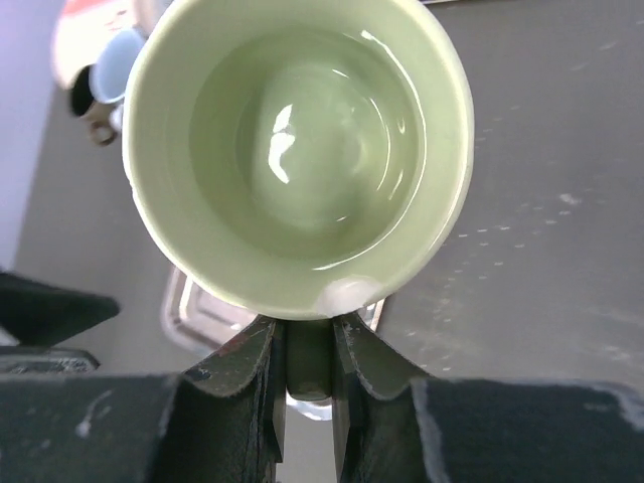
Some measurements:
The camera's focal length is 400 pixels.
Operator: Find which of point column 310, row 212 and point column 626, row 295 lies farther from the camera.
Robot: Point column 626, row 295
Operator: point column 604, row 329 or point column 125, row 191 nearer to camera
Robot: Point column 604, row 329
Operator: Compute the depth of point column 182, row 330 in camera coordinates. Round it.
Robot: 18 in
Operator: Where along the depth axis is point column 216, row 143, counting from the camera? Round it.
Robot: 5 in
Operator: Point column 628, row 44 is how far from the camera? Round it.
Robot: 12 in
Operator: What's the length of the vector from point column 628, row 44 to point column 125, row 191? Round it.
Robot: 22 in
